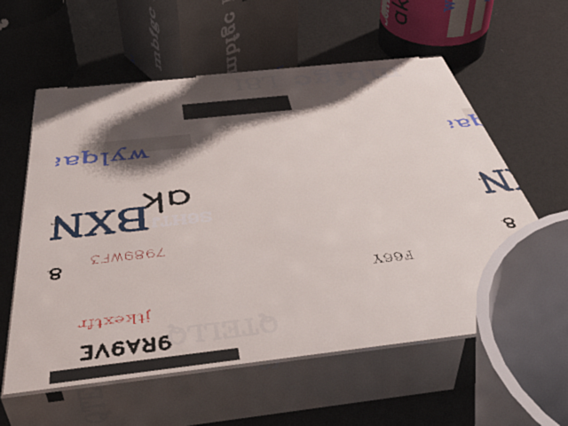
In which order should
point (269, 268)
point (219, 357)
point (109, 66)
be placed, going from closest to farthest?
point (219, 357) → point (269, 268) → point (109, 66)

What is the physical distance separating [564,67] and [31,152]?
0.938 ft

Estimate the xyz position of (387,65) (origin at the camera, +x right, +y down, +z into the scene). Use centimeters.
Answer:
(5.0, -7.1, 39.1)

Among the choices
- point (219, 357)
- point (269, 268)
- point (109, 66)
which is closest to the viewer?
point (219, 357)

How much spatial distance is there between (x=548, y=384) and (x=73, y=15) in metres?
0.357

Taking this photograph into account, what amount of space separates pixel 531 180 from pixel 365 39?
0.472ft

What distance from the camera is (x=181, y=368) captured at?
256 mm

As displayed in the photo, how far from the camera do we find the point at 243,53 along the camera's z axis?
1.359 ft

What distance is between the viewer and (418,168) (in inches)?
13.08

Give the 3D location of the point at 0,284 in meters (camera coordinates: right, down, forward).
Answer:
(-0.113, 0.028, 0.323)

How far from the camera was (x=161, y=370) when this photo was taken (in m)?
0.255

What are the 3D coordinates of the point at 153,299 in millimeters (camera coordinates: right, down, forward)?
(-44, 30, 278)

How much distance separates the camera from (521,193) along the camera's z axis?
32.0 centimetres

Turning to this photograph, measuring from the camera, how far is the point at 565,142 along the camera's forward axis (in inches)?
15.53

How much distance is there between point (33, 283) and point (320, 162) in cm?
12.3

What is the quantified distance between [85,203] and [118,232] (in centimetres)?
2.2

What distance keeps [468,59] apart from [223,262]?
0.221 metres

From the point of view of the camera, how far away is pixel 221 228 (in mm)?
305

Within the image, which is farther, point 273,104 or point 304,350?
point 273,104

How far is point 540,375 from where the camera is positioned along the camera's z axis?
25.3cm

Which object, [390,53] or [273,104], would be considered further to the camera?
[390,53]

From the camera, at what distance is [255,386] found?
0.265 meters
